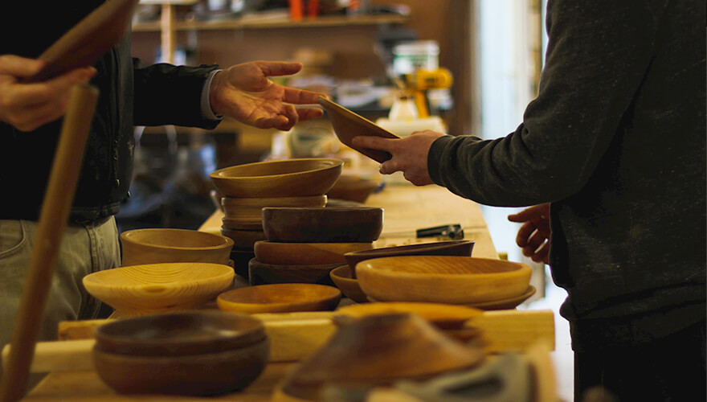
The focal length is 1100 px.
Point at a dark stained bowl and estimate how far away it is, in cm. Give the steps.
Pixel: (179, 334)
Opposite edges: (96, 338), (264, 329)
Apparent span = √((264 - 96)² + (338 - 329)²) = 168 px
True span ≈ 20.6 cm
Distance from the camera = focal length · true span / apparent span = 1100 · 20.6 / 168 = 134.9 cm
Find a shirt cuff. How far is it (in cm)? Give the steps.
Pixel: (206, 100)
Opposite edges: (208, 119), (211, 71)
Apparent span = √((211 - 208)² + (119 - 71)²) = 48 px
True span ≈ 9.4 cm
Distance from the camera = focal length · true span / apparent span = 1100 · 9.4 / 48 = 215.4 cm
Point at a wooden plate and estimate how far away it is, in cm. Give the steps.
Pixel: (280, 297)
Opposite edges: (216, 301), (340, 296)
Apparent span = √((340 - 216)² + (301 - 296)²) = 124 px
True span ≈ 18.4 cm
Distance from the camera = focal length · true span / apparent span = 1100 · 18.4 / 124 = 163.2 cm
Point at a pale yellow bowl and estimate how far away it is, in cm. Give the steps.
Pixel: (441, 278)
Opposite edges: (357, 276), (529, 280)
Apparent span = √((529 - 357)² + (280 - 276)²) = 172 px
True span ≈ 22.8 cm
Distance from the camera = focal length · true span / apparent span = 1100 · 22.8 / 172 = 145.8 cm
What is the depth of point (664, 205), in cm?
159.7
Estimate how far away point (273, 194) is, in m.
1.97
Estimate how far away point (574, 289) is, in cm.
166.2
